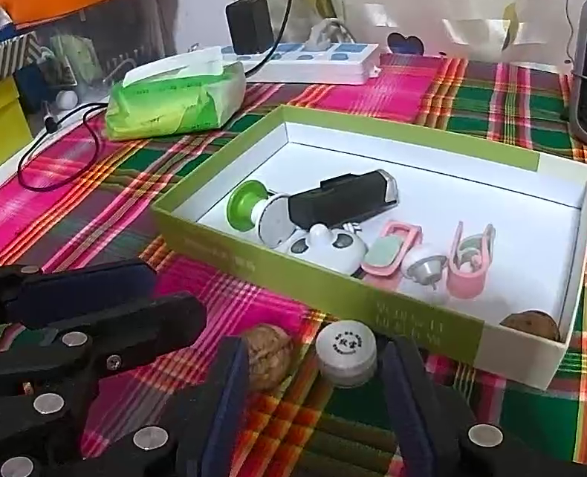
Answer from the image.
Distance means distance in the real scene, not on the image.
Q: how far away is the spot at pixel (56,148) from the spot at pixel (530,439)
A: Around 20.3 in.
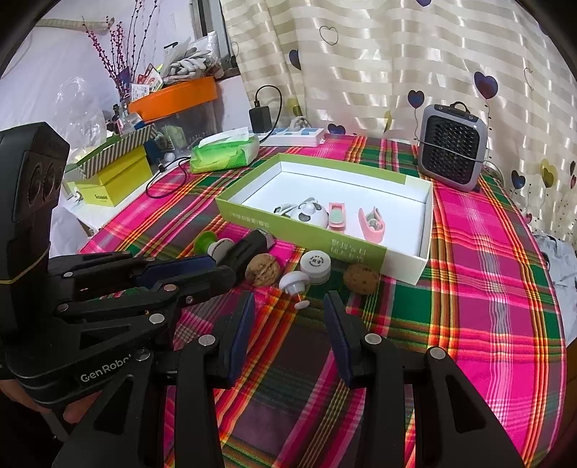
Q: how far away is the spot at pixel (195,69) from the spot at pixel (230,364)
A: Around 24.9 in.
